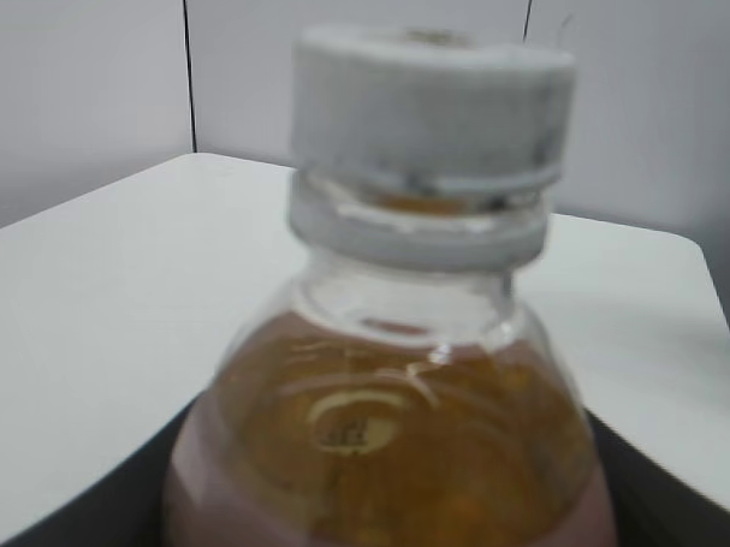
The depth at the surface at (470,25) is 59.9 cm.
The distance from the camera to the surface at (143,380) comes out to 35.0 cm.
Of the two, the surface at (647,272) and the surface at (241,49), the one nearest the camera is the surface at (647,272).
